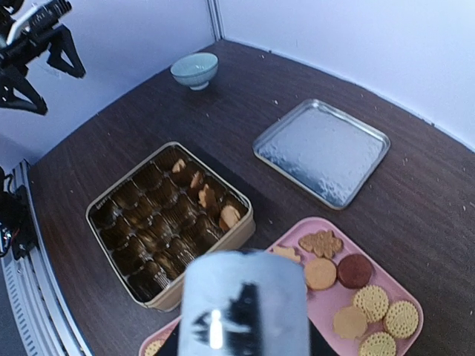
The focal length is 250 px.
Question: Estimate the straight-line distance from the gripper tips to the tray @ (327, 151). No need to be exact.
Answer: about 14 inches

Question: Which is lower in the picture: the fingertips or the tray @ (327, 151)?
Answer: the fingertips

